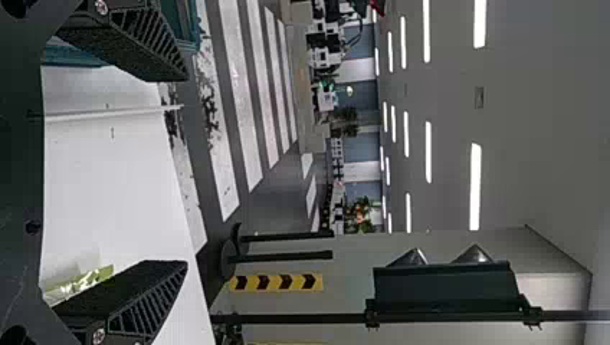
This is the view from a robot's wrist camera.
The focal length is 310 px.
Question: Which has the lower depth value, point (376, 52) or point (289, 161)? Tell me briefly.
Answer: Closer: point (289, 161)

Question: Point (68, 256) or point (505, 134), farther from camera? Answer in a sentence.
Answer: Point (505, 134) is more distant.

Question: Point (232, 134) and point (581, 143): which is further from the camera? Answer in a sentence.
Answer: The farther one is point (232, 134).

Question: Need depth of point (203, 258) from the camera. Tell me briefly.
Answer: Close to 2.23 metres.

Question: Distance between point (203, 258) and point (289, 161) please
Tell me briefly.
Answer: Looks like 3.47 metres.

